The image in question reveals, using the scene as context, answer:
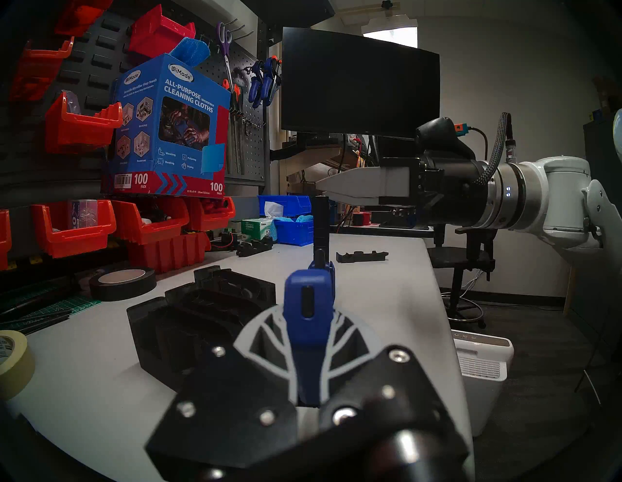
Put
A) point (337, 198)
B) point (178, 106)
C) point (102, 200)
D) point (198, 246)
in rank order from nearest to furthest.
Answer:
point (337, 198) → point (102, 200) → point (178, 106) → point (198, 246)

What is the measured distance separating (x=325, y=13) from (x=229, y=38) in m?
0.462

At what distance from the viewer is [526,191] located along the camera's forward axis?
20.4cm

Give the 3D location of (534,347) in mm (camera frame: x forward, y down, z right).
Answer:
(1329, 738, 1569)

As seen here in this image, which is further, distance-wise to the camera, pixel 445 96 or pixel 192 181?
pixel 445 96

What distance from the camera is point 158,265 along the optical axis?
1.490 ft

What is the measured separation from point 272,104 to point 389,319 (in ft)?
3.475

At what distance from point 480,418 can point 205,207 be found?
1207 mm

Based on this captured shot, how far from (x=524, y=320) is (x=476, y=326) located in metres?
0.515

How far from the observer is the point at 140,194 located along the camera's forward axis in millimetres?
374

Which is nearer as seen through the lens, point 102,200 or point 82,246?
point 82,246

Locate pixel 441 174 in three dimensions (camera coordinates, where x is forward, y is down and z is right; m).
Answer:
(0.181, -0.054, 0.105)

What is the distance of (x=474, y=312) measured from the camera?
188.5 centimetres

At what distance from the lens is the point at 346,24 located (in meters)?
2.125

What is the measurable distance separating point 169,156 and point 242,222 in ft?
1.478

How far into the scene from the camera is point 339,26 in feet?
6.731

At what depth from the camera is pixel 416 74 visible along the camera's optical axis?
0.787 meters

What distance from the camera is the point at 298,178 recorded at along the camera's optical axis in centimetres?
145.4

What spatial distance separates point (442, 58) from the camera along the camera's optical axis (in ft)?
6.792

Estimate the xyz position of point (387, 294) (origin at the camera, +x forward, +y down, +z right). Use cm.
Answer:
(36.7, 8.2, 12.2)

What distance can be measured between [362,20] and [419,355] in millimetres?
3026

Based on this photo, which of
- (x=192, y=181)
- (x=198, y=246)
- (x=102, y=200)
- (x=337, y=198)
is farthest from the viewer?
(x=198, y=246)
